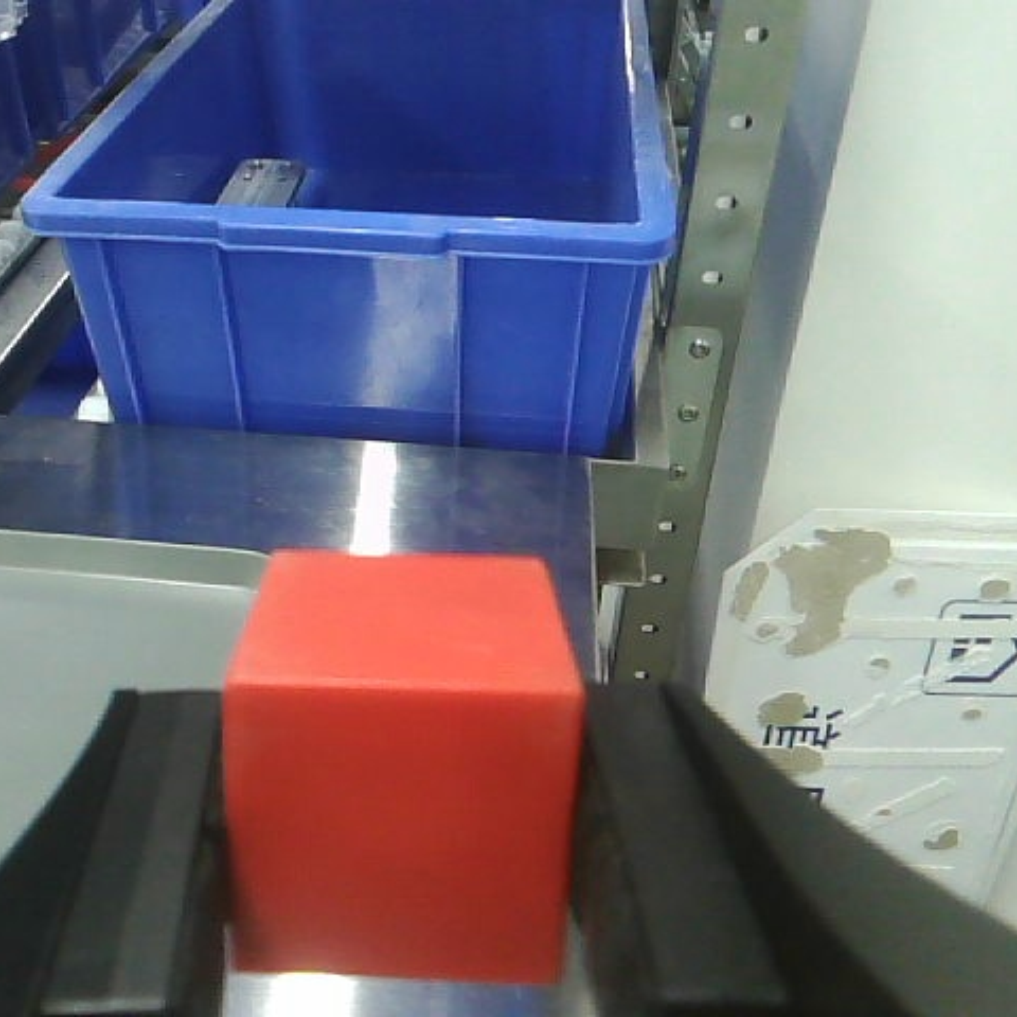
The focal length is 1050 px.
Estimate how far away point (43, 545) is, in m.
0.502
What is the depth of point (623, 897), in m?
0.085
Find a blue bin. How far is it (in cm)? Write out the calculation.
Position in the image: (445, 291)
Endpoints: (32, 226), (674, 226)
Size in pixels = 674 - 32 = 642 px
Real size ≈ 33.2 cm
Depth = focal length * real size / size in pixels = 1050 * 33.2 / 642 = 54.3 cm
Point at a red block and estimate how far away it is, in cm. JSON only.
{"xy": [403, 708], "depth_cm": 9.4}
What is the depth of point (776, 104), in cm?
62.1
